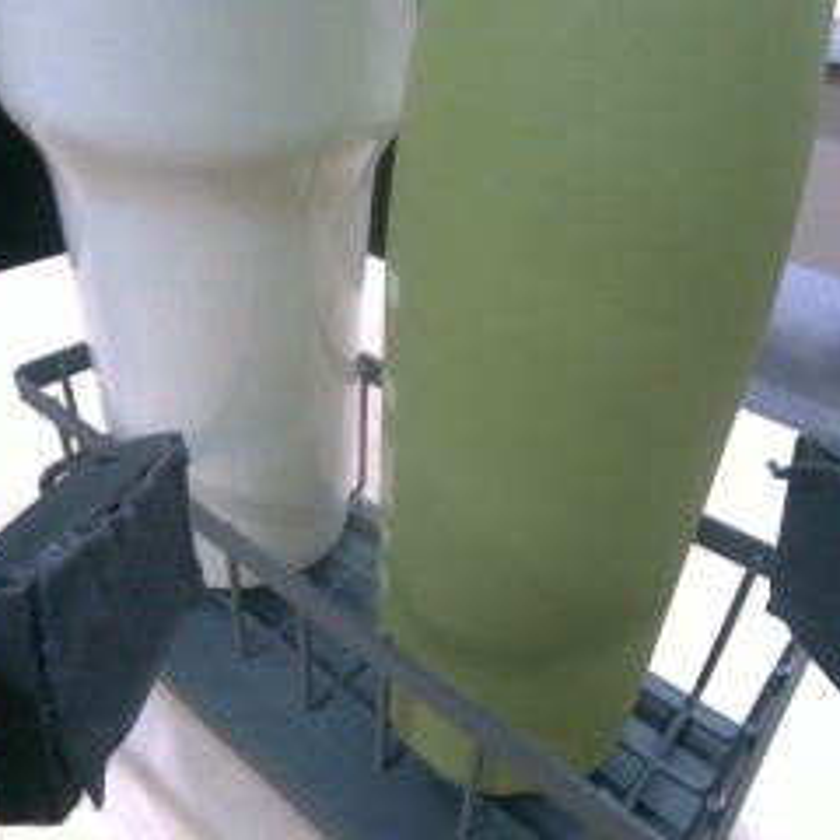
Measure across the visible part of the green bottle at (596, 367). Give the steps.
Real size ≈ 6.0 cm
Edges: (389, 331), (741, 393)
Size in the image = √((741 − 389)² + (393 − 331)²) = 357 px
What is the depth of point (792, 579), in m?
0.094
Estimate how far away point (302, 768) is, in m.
0.229
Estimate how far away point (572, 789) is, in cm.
14.0
